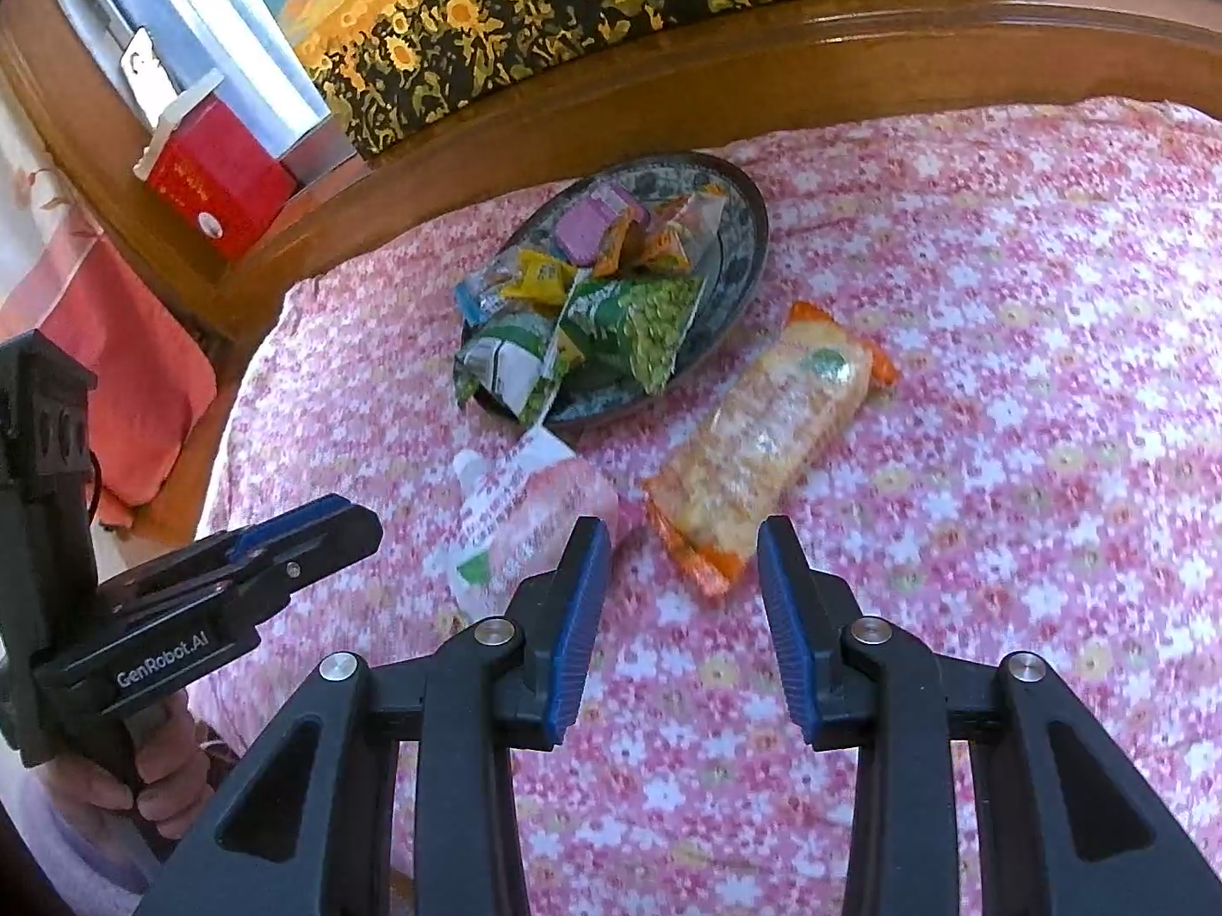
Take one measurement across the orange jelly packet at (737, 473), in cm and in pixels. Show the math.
True size ≈ 9.8 cm
Endpoints: (672, 557), (849, 332)
Size in pixels = sqrt((849 - 672)^2 + (557 - 332)^2) = 286 px
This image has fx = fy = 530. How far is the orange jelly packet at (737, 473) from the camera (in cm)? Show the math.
Depth = focal length * true size / size in pixels = 530 * 9.8 / 286 = 18.2 cm
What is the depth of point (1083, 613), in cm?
11.6
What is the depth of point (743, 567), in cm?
15.8
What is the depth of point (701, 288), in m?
0.214
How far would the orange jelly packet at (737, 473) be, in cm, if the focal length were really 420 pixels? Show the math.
Depth = focal length * true size / size in pixels = 420 * 9.8 / 286 = 14.4 cm
